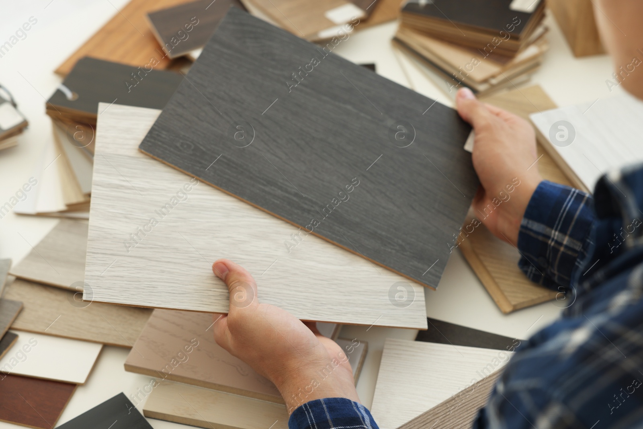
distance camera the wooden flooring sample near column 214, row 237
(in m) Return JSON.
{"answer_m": 0.566}
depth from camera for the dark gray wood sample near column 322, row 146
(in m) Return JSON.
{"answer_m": 0.617}
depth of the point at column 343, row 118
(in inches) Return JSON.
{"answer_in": 25.0}
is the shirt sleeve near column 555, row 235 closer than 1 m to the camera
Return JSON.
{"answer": true}
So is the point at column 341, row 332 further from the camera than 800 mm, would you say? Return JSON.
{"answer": false}
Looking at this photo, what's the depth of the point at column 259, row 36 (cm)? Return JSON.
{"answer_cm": 66.3}
